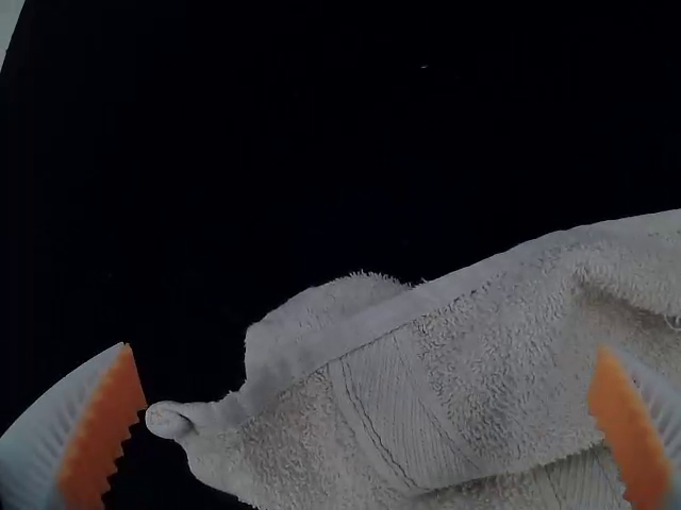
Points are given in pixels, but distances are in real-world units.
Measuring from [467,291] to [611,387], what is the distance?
0.215 ft

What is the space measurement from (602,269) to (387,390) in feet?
0.225

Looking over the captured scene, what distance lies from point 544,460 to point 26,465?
135mm

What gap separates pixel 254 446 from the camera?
0.153m

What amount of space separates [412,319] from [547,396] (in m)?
0.046

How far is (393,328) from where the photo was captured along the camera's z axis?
0.557 ft

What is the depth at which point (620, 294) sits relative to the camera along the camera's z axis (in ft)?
0.488

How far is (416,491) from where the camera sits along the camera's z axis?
6.14 inches

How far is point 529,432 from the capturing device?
15.1 cm

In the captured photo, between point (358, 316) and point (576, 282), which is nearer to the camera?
point (576, 282)

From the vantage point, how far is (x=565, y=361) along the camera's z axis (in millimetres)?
151

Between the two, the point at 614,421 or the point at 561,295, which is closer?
the point at 614,421

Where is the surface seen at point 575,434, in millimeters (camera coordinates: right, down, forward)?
(58, 48, 151)

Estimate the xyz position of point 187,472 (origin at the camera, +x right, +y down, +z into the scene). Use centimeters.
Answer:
(-7.4, 8.4, 21.4)

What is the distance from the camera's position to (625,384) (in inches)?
4.06

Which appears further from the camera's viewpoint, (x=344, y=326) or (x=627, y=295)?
(x=344, y=326)

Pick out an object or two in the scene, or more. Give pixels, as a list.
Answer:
- flat woven band (399, 404)

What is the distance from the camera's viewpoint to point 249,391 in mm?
156
